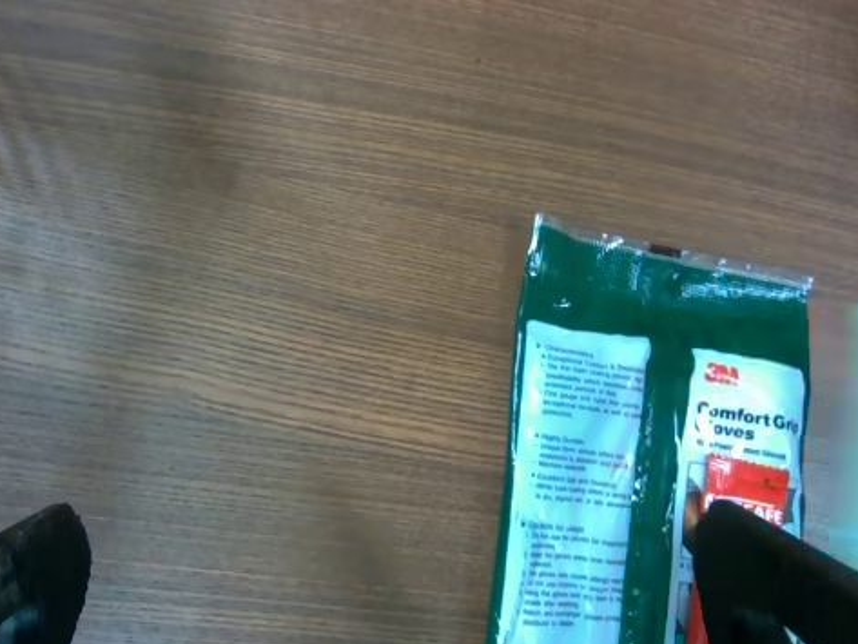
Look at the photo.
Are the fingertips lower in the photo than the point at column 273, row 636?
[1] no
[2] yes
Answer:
1
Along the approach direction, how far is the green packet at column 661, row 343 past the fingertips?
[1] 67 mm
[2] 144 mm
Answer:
2
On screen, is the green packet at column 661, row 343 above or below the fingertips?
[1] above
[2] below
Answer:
1
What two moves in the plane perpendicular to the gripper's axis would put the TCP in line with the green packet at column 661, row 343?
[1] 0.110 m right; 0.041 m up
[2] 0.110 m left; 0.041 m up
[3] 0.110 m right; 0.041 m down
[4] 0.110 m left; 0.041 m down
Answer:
3
